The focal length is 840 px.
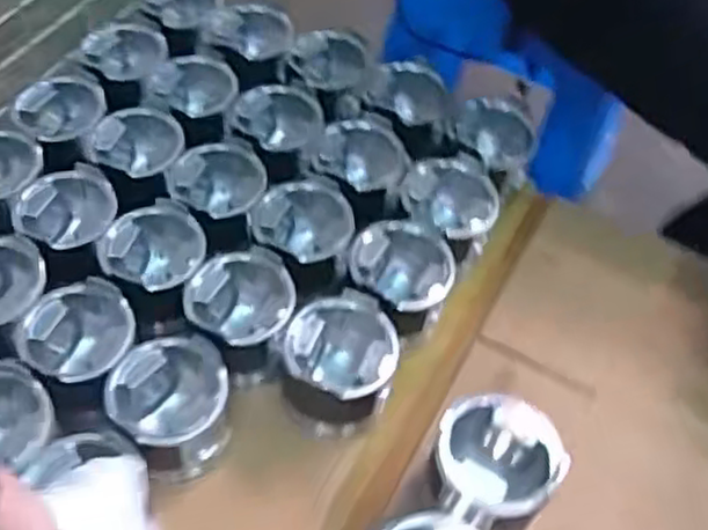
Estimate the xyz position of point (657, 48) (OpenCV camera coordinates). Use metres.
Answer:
(0.321, -0.230, 0.916)

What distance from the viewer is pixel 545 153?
1.099 m

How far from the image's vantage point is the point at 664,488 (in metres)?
0.778

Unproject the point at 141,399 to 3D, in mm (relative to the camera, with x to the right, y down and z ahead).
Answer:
(-188, 120, 732)

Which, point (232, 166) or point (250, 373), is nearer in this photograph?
point (250, 373)

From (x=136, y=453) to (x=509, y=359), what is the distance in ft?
1.273

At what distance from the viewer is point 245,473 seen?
0.772m

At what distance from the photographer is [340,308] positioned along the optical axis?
0.747 meters

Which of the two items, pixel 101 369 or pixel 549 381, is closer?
pixel 101 369

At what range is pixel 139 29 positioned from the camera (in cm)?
96.7

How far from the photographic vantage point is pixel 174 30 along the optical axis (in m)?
0.988

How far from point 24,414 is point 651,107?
73.5cm

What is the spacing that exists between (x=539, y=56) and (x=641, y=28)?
139mm

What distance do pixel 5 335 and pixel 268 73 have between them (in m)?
0.443

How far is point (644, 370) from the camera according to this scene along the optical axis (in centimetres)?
86.7

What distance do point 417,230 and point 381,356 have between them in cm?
14.4

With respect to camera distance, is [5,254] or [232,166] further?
[232,166]

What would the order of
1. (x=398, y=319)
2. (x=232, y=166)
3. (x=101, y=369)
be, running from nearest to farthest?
(x=101, y=369)
(x=398, y=319)
(x=232, y=166)

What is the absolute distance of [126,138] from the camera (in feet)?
2.884

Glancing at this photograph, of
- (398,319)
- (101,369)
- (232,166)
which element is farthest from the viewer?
(232,166)

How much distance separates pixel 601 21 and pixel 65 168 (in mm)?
590

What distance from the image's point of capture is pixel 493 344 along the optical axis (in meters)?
0.856

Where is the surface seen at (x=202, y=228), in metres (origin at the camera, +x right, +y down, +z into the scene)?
(-0.147, -0.035, 0.807)
